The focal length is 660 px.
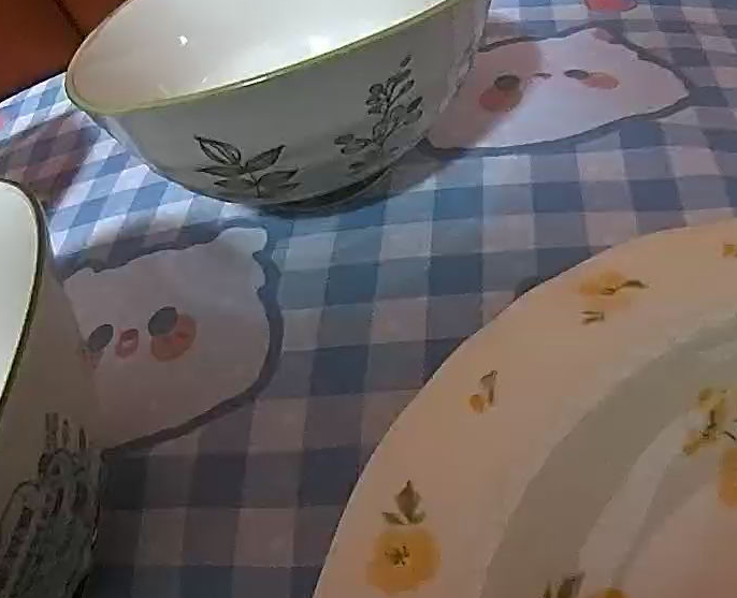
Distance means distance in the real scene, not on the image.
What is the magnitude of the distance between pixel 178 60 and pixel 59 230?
0.087 meters

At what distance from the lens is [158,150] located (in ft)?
0.519

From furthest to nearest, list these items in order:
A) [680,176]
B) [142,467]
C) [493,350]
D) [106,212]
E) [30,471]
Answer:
[106,212] → [680,176] → [142,467] → [493,350] → [30,471]

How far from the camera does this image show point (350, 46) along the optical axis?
5.31 inches

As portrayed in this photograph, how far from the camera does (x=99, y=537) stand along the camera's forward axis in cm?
15.6

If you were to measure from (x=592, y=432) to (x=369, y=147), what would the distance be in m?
0.093

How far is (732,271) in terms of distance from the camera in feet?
0.394

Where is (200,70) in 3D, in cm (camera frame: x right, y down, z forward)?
(-6.0, -7.9, 21.3)

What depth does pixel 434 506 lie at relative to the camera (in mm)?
103

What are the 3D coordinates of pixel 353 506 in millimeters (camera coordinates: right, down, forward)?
(-3, 34, 107)

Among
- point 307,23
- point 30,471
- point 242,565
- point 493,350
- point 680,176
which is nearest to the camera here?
point 30,471

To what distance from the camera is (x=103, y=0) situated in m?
0.329

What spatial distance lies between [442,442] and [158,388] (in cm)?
10.2

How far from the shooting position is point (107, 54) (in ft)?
0.616

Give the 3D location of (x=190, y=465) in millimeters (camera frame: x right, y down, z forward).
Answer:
(-47, 40, 162)

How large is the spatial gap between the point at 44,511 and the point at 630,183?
6.94 inches

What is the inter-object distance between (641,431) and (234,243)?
14.3cm

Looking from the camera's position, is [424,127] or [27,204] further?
[424,127]

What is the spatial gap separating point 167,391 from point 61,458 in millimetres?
72

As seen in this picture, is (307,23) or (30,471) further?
(307,23)

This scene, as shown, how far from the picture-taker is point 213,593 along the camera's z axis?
5.47 inches

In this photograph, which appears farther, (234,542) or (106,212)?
(106,212)

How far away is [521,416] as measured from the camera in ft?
0.364
